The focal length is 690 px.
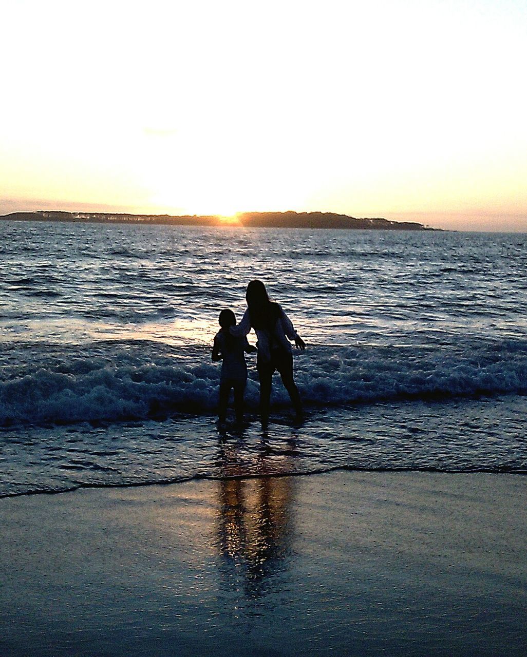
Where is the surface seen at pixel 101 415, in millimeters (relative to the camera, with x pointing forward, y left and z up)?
(8922, 2085, -1124)

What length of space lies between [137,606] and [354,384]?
23.0ft

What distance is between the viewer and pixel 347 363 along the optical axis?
1176 cm

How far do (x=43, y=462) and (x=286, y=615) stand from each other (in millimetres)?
3786

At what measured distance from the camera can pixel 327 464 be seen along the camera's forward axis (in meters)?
6.82

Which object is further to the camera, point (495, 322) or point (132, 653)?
point (495, 322)

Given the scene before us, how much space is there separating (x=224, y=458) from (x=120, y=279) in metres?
19.9

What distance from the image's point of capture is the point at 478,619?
12.4 ft

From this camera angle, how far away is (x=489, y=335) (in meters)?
15.9

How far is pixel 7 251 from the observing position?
38750 millimetres

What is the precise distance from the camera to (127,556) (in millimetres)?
4617

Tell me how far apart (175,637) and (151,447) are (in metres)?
4.00

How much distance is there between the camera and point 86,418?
28.8 feet

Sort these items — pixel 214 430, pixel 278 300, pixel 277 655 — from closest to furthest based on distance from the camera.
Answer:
pixel 277 655 < pixel 214 430 < pixel 278 300

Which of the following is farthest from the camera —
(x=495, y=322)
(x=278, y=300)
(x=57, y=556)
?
(x=278, y=300)

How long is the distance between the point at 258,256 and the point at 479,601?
1766 inches

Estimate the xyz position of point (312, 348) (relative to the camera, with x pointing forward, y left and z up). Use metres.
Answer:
(13.28, -0.94, -0.39)

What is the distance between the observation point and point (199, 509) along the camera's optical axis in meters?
5.55

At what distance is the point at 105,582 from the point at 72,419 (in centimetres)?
470

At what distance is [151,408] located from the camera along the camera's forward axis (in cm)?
931

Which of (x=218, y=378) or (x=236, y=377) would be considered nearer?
(x=236, y=377)

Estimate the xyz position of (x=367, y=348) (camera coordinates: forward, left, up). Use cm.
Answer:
(1322, -199, -39)
